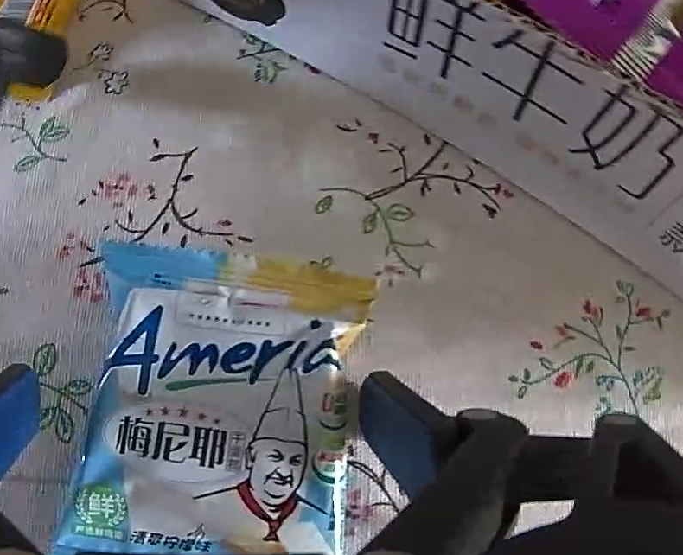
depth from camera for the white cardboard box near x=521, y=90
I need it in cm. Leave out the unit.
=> 15.4
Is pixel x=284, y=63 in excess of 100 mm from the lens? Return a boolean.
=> true
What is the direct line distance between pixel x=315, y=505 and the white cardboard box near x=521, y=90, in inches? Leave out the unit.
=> 4.3
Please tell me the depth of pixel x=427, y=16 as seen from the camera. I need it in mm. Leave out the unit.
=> 152
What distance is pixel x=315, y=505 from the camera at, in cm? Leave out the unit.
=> 12.8
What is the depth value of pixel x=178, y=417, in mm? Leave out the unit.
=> 129
